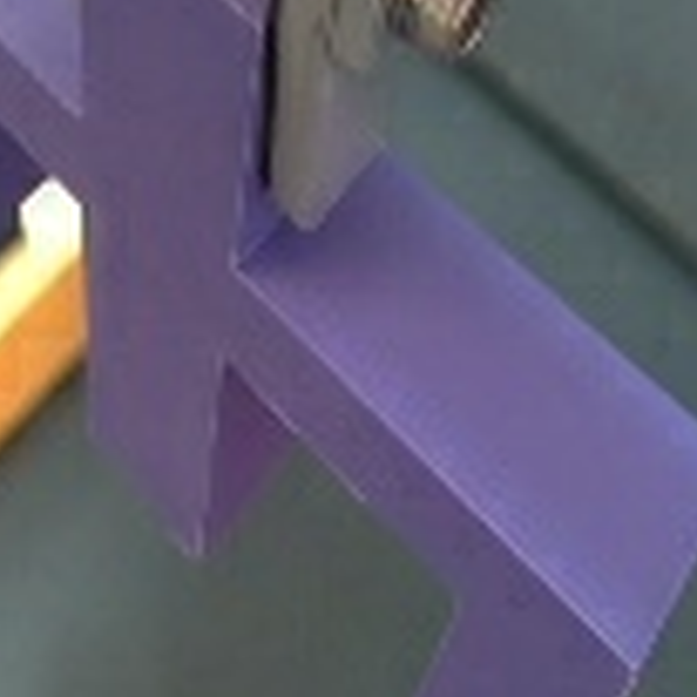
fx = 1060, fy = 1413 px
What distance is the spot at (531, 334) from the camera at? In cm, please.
15.2 cm from the camera.
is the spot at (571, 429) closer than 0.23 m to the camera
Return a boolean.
True
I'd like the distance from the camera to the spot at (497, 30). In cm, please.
The depth is 47.6 cm.
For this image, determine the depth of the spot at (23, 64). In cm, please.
It's 16.3 cm away.
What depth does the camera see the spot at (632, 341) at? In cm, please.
Maybe 44.3 cm.
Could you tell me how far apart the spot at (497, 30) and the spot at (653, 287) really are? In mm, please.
It comes to 105 mm.
